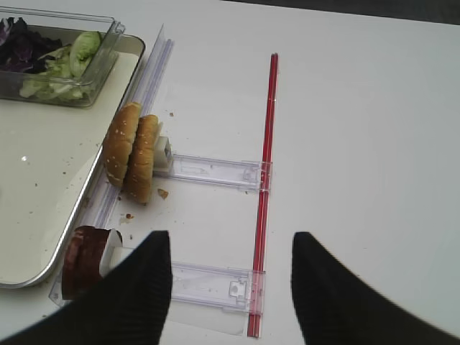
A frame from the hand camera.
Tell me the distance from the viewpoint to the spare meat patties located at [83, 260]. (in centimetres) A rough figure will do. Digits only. 28
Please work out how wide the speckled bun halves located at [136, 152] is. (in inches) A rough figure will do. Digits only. 2
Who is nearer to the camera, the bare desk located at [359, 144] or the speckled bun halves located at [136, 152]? speckled bun halves
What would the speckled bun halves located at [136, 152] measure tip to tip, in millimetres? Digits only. 88
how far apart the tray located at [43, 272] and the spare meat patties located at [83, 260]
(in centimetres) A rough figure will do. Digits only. 6
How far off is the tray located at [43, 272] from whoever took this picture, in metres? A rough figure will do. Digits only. 0.31
